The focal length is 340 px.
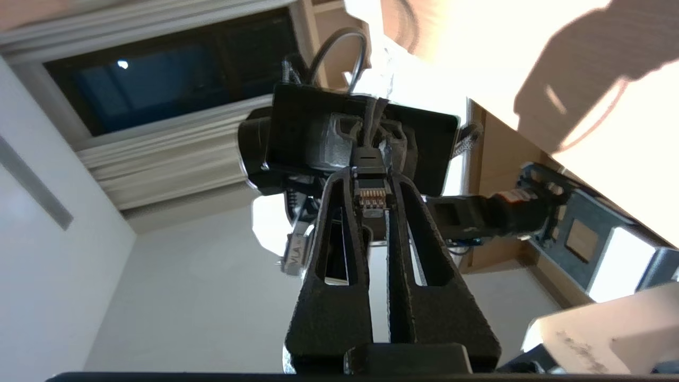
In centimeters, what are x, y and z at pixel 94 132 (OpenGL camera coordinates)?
(-278.8, 66.5, -386.7)

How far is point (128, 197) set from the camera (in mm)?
4131

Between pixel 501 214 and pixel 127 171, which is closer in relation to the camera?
pixel 501 214

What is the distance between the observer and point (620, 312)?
1.142 ft

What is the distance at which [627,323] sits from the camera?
33.8 centimetres

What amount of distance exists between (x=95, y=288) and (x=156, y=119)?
187.5 centimetres

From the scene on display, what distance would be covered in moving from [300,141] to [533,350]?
30.5cm

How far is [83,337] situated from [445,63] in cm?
361.5

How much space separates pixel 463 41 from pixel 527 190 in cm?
31.1

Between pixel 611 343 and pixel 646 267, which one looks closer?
pixel 611 343

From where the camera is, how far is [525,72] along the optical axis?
1.602 ft

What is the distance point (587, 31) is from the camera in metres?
0.370

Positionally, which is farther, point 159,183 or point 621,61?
point 159,183

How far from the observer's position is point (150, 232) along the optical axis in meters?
4.028

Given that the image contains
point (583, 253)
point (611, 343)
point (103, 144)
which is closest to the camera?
point (611, 343)

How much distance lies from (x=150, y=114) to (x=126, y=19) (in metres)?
1.073

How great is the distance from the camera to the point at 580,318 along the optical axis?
0.342 meters

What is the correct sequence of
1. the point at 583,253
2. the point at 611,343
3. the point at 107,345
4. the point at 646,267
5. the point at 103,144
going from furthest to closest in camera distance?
the point at 103,144, the point at 107,345, the point at 583,253, the point at 646,267, the point at 611,343

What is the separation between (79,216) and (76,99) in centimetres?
123.7

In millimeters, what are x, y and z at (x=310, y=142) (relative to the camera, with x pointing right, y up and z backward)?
(-17, 28, -198)

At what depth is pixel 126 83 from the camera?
11.106ft

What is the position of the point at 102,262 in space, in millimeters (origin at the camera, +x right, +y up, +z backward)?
(-2410, -724, -3446)

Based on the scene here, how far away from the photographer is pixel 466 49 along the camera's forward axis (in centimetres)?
63.6
